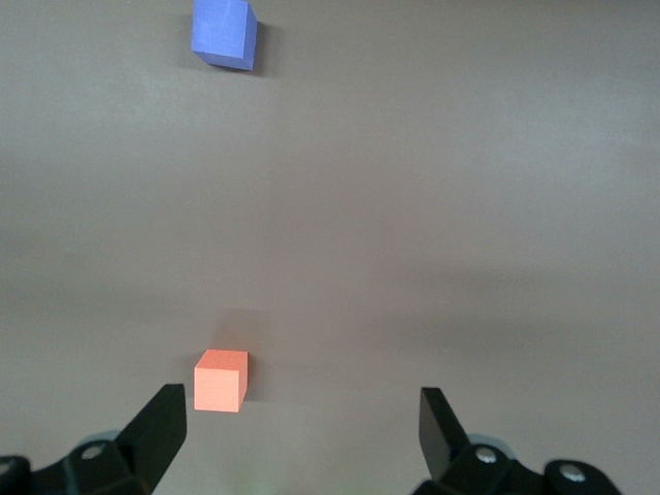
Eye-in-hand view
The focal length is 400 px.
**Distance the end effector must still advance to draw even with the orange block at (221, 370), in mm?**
About 360 mm.

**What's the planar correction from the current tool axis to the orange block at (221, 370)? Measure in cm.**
13.6 cm to the left, then 14.7 cm down.

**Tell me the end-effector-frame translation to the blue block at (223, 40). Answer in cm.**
11.0 cm to the left, then 26.1 cm up, then 31.9 cm forward.

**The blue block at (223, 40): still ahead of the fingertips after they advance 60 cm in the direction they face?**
No.

